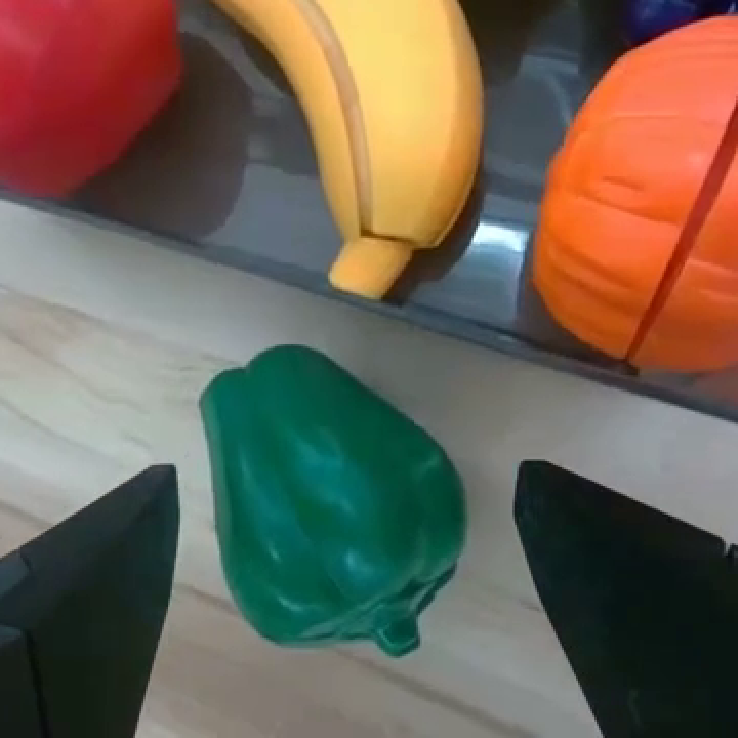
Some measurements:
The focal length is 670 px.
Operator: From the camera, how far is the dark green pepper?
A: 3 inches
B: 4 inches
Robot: B
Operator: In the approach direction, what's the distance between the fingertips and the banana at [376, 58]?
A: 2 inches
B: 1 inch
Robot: B
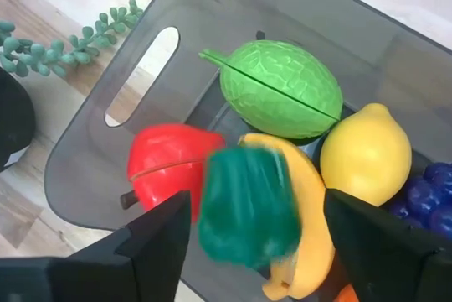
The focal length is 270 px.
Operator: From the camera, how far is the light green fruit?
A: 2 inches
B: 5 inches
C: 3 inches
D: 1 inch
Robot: B
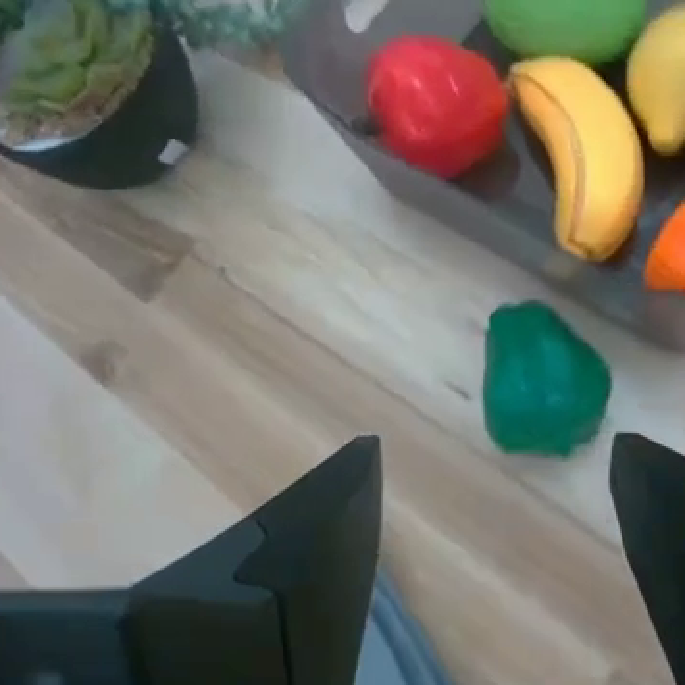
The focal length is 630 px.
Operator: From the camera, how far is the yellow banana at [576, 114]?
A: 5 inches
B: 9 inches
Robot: B
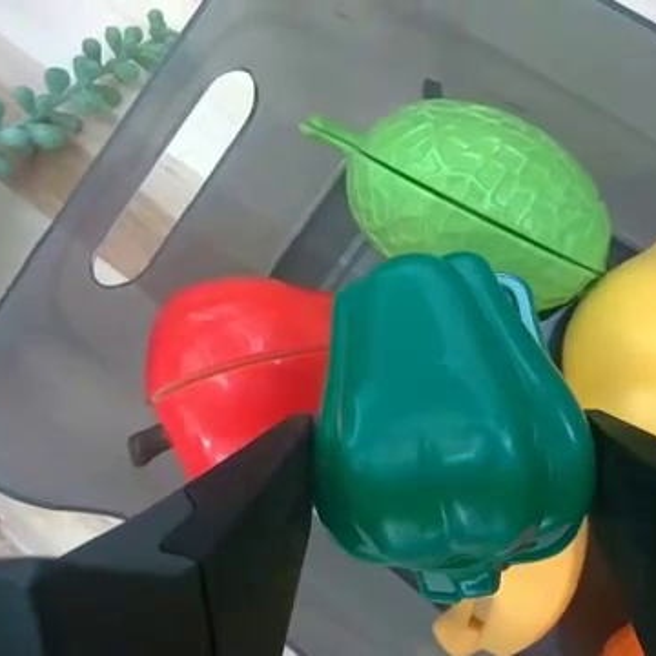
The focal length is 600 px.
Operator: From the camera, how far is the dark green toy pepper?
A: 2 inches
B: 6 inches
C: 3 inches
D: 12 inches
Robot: C
